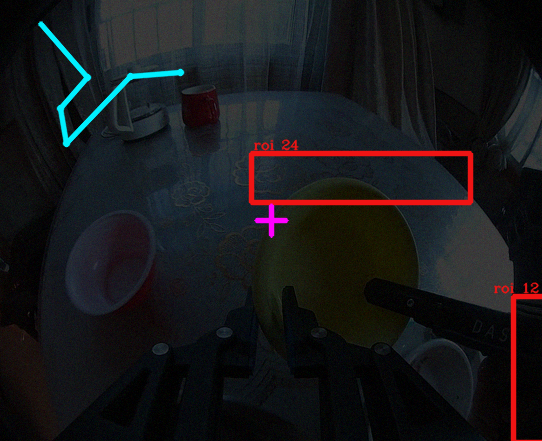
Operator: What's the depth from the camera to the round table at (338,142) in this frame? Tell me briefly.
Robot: The depth is 404mm.
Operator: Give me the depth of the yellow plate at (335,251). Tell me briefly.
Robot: I'd say 143mm.
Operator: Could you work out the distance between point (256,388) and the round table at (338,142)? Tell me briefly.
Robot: Close to 456mm.
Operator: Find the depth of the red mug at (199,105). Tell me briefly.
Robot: That's 357mm.
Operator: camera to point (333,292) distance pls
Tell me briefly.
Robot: Close to 142mm.
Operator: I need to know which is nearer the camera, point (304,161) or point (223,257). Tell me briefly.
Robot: Pretty sure it's point (223,257).
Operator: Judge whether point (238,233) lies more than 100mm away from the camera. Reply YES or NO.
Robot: YES
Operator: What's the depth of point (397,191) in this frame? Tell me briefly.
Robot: Looks like 324mm.
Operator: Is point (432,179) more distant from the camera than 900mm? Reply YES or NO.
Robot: NO
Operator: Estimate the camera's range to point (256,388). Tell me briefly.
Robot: Close to 146mm.
